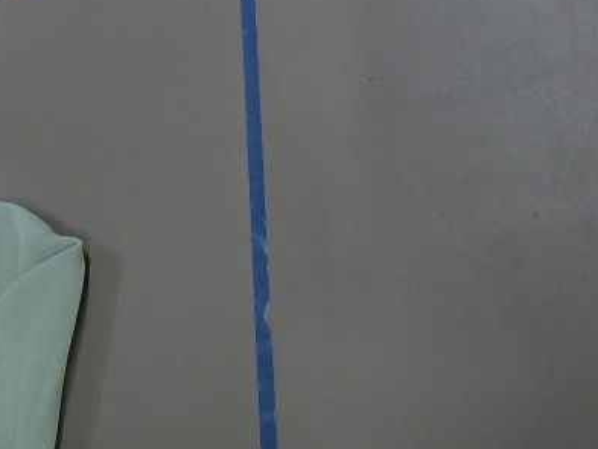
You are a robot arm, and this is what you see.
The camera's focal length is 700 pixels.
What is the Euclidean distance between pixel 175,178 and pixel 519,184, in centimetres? 20.8 centimetres
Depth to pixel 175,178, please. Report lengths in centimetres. 44.4 centimetres
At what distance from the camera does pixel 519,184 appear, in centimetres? 36.3 centimetres
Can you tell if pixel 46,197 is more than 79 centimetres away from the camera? no
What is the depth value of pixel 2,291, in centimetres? 47.0 centimetres
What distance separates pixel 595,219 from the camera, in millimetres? 343 millimetres
